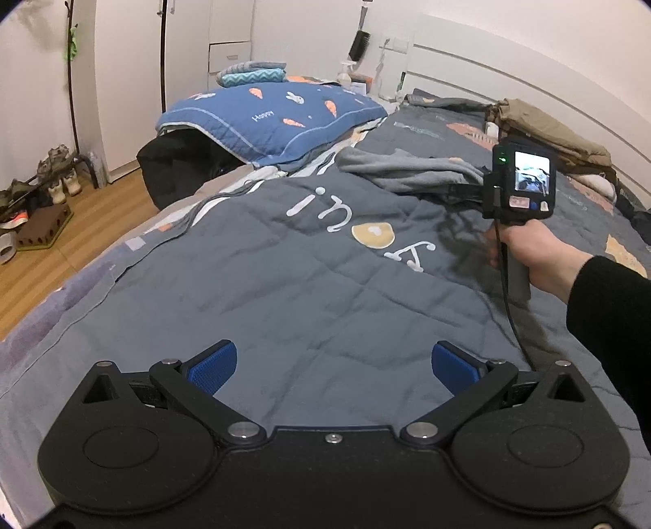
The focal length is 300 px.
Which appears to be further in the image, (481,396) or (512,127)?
(512,127)

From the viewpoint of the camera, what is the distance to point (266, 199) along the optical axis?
1.328 ft

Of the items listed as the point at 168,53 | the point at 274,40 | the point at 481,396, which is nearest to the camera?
the point at 481,396

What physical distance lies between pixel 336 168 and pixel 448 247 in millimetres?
232

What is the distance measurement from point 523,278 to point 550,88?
144.2 cm

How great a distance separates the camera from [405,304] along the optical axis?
0.328 meters

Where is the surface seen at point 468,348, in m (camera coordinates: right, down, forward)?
(0.142, 0.085, 0.292)

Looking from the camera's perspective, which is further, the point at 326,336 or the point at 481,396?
the point at 326,336

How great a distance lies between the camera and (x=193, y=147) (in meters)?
0.642

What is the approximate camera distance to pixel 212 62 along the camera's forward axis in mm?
1478

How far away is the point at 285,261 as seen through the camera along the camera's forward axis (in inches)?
13.58

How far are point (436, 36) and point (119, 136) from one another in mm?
1728

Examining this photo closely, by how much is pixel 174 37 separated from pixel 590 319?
1926mm

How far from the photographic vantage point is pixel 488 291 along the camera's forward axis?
14.22 inches

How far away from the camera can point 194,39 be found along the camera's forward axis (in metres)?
1.242

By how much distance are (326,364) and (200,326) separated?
0.123m

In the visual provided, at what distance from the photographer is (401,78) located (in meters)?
1.431

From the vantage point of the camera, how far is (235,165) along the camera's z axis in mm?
632

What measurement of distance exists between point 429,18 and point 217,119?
136.0 centimetres

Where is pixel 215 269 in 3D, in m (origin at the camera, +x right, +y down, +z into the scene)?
(-0.129, 0.001, 0.317)

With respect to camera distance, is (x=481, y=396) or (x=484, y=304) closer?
(x=481, y=396)

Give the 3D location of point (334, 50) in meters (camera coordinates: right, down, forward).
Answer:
(0.003, -1.323, 1.508)

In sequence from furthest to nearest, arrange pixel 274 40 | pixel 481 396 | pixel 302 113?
pixel 274 40, pixel 302 113, pixel 481 396
